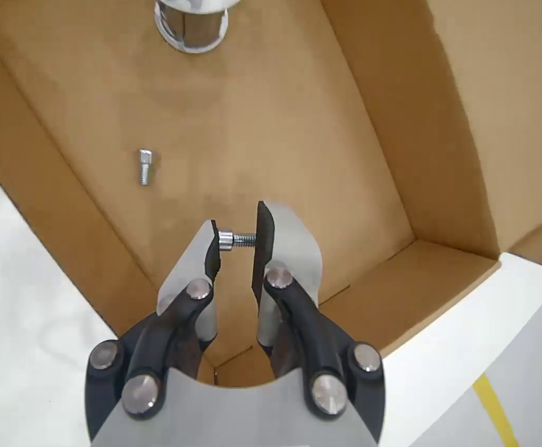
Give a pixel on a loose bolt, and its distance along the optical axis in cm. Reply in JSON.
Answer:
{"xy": [147, 167], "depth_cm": 14.9}

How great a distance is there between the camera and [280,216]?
108 mm

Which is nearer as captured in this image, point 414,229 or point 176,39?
point 176,39

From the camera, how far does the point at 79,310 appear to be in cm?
16.2

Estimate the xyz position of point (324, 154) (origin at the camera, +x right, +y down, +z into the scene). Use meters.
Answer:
(0.038, -0.050, 0.186)

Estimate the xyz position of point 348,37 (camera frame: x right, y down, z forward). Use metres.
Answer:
(0.053, -0.126, 0.164)

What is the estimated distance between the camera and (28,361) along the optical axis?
0.159 meters

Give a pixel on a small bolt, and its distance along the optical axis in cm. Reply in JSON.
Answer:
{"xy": [235, 239], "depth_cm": 11.9}

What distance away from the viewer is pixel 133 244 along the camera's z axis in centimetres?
16.1

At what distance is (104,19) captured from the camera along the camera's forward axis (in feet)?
0.440

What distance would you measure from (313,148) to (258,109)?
4.9cm

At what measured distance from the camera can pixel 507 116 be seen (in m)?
0.141

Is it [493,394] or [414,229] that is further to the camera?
[493,394]

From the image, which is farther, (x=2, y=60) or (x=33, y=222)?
(x=2, y=60)

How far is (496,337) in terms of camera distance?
0.916 feet

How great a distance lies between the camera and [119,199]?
0.155m

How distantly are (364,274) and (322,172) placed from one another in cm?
9.1

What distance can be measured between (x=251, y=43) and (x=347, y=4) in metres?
0.065

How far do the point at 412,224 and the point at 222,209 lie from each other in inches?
6.15
